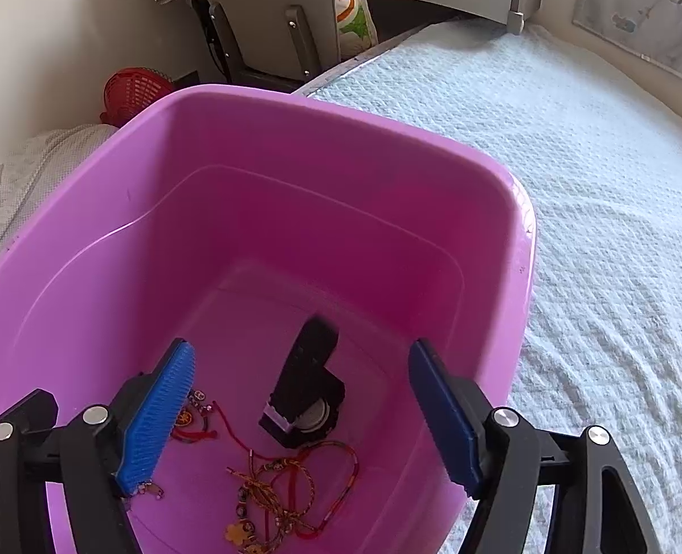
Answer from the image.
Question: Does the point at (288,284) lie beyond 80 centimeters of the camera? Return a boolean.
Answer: false

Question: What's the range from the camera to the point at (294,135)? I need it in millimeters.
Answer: 202 millimeters

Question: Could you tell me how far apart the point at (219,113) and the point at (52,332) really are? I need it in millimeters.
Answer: 195 millimeters

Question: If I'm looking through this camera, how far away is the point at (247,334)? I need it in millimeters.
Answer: 308 millimeters

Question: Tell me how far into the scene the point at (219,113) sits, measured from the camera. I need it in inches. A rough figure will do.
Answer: 8 inches

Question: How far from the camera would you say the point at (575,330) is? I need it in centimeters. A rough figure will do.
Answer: 30 centimeters

